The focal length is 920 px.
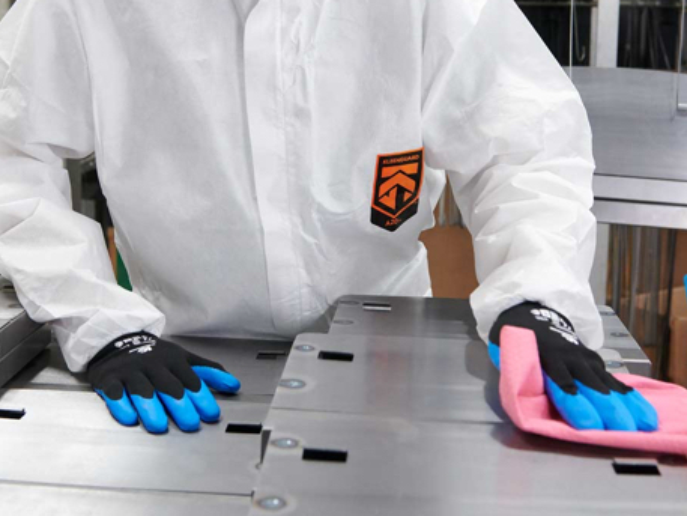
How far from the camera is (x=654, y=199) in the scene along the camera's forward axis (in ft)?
7.44

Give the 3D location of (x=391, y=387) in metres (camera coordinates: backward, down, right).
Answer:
(-0.81, 0.11, 0.04)

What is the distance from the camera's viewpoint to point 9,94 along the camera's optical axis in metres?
1.17

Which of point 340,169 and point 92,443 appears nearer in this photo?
point 92,443

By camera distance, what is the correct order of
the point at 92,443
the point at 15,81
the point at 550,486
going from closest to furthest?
the point at 550,486
the point at 92,443
the point at 15,81

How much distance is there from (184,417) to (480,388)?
1.01ft

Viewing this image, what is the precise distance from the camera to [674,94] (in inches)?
88.9

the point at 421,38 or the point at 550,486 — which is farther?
the point at 421,38

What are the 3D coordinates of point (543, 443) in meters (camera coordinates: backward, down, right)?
(-0.72, 0.15, 0.16)

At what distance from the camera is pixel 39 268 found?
1126 mm

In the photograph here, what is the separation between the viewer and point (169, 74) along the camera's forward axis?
3.92 feet

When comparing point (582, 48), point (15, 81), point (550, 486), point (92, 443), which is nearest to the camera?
point (550, 486)

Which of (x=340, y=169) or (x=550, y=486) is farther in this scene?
(x=340, y=169)

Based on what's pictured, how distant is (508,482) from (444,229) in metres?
2.41

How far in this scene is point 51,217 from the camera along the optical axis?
1.18 metres

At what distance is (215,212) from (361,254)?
0.22 m

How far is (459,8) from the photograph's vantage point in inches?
47.5

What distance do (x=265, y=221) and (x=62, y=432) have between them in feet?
1.30

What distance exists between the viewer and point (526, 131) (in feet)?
3.81

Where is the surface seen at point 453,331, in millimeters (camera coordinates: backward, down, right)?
(-1026, 82, 122)

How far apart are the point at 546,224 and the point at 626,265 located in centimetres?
220

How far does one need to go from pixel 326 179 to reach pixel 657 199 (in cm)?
131

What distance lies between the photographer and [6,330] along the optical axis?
3.37 ft
